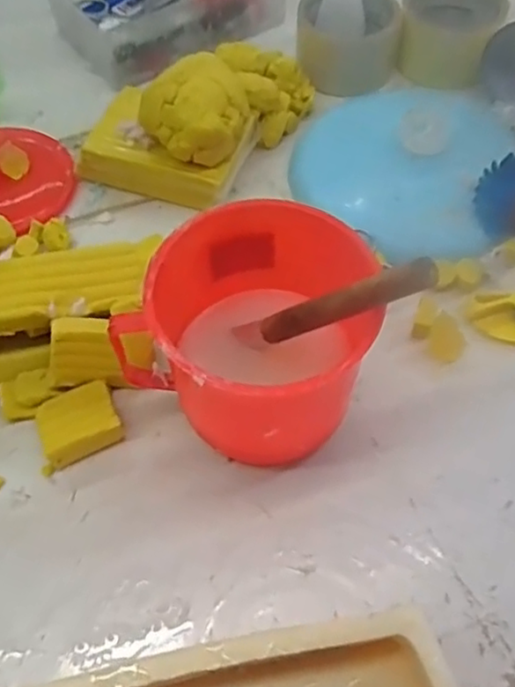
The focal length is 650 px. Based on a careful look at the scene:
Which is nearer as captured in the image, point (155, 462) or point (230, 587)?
point (230, 587)

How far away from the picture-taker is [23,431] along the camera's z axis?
15.70 inches

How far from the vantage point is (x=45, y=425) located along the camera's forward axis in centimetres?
38.2

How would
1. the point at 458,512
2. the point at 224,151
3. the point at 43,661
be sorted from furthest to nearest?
1. the point at 224,151
2. the point at 458,512
3. the point at 43,661

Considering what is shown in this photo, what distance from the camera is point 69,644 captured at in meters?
0.336

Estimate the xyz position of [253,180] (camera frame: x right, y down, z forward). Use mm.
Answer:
(-3, -130, 515)

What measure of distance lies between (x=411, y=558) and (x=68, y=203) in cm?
35.0

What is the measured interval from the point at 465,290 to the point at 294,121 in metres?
0.209

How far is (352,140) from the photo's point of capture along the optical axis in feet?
1.679

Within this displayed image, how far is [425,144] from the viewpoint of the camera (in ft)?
1.651

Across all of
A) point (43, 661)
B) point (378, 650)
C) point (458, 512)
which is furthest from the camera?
point (458, 512)

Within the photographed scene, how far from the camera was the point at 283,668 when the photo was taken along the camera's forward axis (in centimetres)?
27.8

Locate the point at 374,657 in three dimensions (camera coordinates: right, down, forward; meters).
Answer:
(0.050, 0.134, 0.277)

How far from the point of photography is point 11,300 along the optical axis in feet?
1.210

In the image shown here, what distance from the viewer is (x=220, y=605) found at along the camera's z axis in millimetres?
343

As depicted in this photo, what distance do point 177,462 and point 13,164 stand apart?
0.271m

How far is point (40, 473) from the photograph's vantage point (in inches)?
15.11

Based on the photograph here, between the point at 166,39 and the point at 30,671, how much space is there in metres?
0.499

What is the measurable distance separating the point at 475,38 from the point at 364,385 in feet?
1.073

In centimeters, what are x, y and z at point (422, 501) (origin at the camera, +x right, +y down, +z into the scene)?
(9.5, 9.1, 37.3)

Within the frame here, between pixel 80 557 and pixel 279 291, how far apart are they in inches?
7.45

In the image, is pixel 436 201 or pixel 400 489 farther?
pixel 436 201

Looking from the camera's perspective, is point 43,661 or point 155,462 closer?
point 43,661
